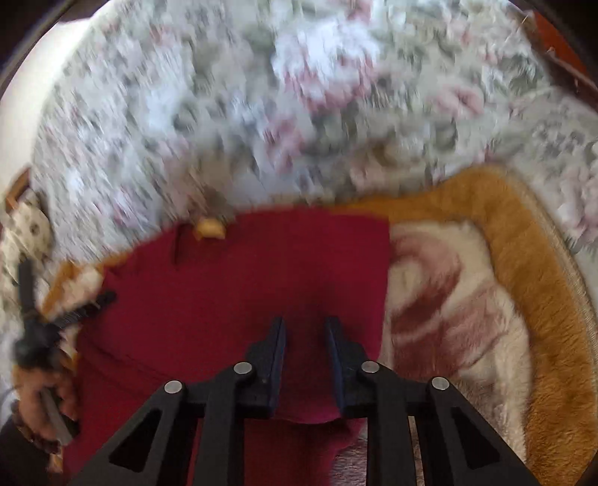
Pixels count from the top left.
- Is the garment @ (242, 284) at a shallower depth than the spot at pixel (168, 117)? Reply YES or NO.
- YES.
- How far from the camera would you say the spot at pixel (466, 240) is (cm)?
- 14.9 centimetres.
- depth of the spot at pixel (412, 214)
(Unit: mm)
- 196 millimetres.
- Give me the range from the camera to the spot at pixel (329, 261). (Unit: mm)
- 164 millimetres.
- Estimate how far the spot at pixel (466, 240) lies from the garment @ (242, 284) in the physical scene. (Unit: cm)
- 18.3 centimetres.
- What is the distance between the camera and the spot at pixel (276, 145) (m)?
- 0.220 metres.
